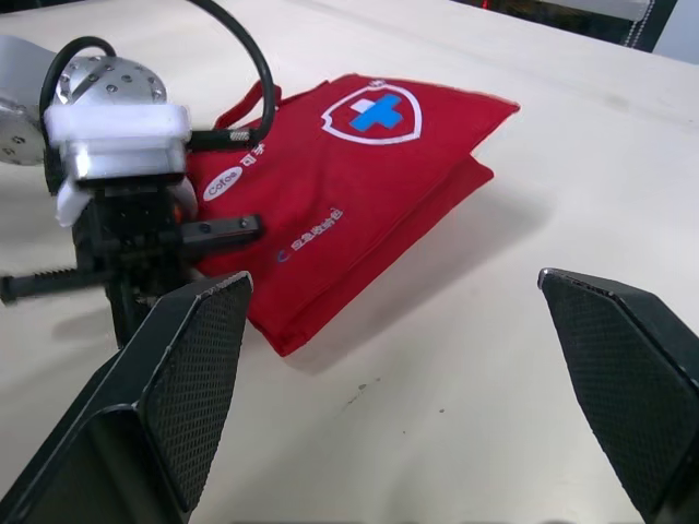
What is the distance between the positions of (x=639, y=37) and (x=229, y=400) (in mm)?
823

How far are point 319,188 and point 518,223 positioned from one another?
0.136m

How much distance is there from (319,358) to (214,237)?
79mm

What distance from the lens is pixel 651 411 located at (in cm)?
6.5

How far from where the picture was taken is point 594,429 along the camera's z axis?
0.081 meters

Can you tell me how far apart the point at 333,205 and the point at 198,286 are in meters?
0.154

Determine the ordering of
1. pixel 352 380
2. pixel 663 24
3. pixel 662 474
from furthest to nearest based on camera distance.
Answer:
pixel 663 24
pixel 352 380
pixel 662 474

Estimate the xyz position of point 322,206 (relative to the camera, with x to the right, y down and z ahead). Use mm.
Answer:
(-16, -30, 232)

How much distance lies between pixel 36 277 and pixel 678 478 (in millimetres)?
233

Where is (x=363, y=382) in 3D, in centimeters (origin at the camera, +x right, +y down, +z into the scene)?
(0.5, 5.7, 20.2)

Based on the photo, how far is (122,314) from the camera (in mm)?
190

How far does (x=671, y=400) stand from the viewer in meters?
0.061

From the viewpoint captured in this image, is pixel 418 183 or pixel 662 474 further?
pixel 418 183

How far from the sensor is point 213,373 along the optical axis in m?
0.077

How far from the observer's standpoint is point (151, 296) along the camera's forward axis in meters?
0.203

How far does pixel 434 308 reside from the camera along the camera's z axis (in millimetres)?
232

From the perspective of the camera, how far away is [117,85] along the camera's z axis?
7.12 inches

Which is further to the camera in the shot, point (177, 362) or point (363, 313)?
point (363, 313)

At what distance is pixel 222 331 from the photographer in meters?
0.082

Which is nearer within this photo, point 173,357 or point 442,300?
point 173,357

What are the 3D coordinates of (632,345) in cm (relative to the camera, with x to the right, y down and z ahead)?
(4.6, 1.4, 6.9)

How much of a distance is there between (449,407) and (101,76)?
0.689 feet

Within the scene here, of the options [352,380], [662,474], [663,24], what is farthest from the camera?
[663,24]
